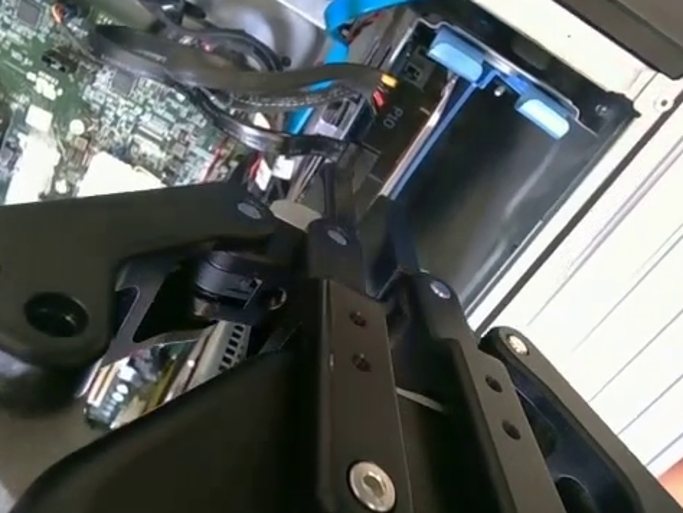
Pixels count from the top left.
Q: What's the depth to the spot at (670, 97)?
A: ~6.1 inches
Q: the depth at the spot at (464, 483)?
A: ~3.2 inches
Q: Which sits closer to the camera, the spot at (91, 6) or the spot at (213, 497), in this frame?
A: the spot at (213, 497)
